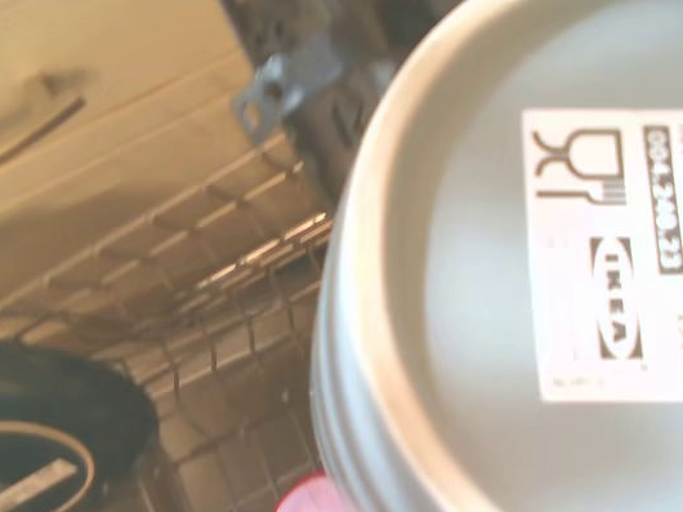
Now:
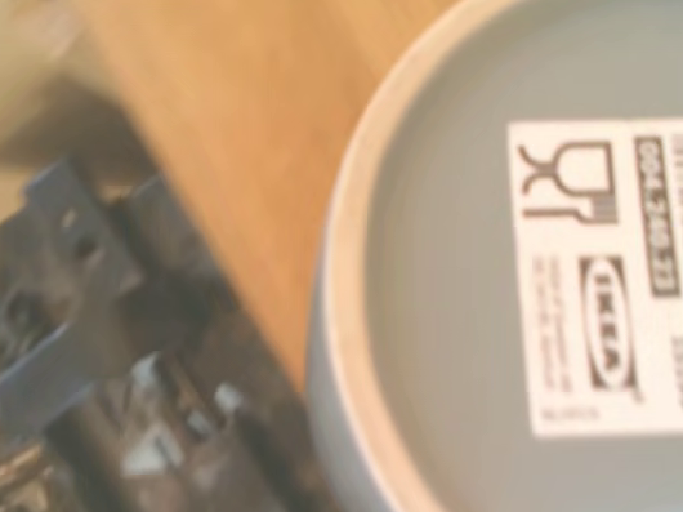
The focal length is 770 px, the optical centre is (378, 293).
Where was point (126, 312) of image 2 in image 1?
[389, 15]
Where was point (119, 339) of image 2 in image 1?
[384, 31]
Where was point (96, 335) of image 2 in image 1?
[368, 24]
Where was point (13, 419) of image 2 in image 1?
[299, 79]
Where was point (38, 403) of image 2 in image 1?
[320, 67]
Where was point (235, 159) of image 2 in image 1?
out of view
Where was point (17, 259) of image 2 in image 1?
out of view
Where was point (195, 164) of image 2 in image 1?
out of view
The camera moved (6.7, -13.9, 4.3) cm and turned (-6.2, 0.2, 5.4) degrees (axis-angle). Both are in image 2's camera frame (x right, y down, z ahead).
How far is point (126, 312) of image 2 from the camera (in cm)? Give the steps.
In image 1: (389, 15)
Lens distortion: small
Corrected for the turn = (389, 15) rotated by (6.2, -0.2, -5.4) degrees = (355, -83)
Shift in y = -83 - 312 = -395 px
Pixels from centre = -83 - 293 = -376 px
Depth = (focal length × move down - pixels from centre × move ahead) / shift = (770 × (-13.9) - (-376) × 4.3) / (-395) = (-10703 - (-1616.8)) / (-395) = -9086.2 / (-395) = 23.0 cm
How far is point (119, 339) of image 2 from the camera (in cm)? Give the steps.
In image 1: (384, 31)
Lens distortion: small
Corrected for the turn = (384, 31) rotated by (6.2, -0.2, -5.4) degrees = (352, -65)
Shift in y = -65 - 339 = -404 px
Pixels from centre = -65 - 293 = -358 px
Depth = (focal length × move down - pixels from centre × move ahead) / shift = (770 × (-13.9) - (-358) × 4.3) / (-404) = (-10703 - (-1539.4)) / (-404) = -9163.6 / (-404) = 22.7 cm
